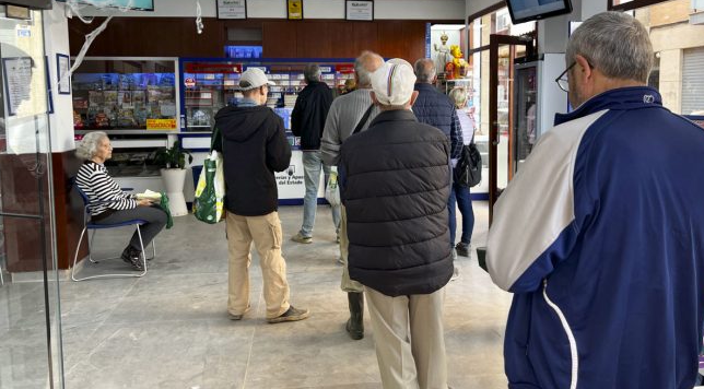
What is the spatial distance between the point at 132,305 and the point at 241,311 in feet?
3.10

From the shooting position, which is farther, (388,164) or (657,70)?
(657,70)

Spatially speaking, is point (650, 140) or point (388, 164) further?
point (388, 164)

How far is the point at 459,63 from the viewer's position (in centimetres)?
793

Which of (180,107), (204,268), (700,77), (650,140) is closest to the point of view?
(650,140)

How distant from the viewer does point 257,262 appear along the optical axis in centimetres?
593

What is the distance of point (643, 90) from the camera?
144 centimetres

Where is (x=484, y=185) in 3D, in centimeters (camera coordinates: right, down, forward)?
(186, -13, 904)

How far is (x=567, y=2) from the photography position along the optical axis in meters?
5.36

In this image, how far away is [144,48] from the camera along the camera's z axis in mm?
9314

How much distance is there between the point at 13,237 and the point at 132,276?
253 centimetres

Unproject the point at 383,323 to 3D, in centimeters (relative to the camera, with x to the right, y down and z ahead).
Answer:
(13, 53, 263)

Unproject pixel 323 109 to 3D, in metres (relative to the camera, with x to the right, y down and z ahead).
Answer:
(-0.30, -0.87, 6.62)

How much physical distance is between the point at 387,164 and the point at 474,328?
2.01 meters

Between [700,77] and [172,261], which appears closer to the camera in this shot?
[700,77]

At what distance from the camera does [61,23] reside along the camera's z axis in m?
5.44

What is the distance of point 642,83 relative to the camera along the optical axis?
1.48 metres

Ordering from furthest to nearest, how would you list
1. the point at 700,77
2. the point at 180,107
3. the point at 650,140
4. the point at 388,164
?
the point at 180,107 > the point at 700,77 > the point at 388,164 > the point at 650,140

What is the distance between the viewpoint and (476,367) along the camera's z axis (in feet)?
11.5

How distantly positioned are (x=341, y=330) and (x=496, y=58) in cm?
324

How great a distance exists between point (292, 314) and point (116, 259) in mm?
2598

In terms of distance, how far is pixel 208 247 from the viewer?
6.50 metres

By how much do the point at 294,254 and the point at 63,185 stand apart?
6.87 feet
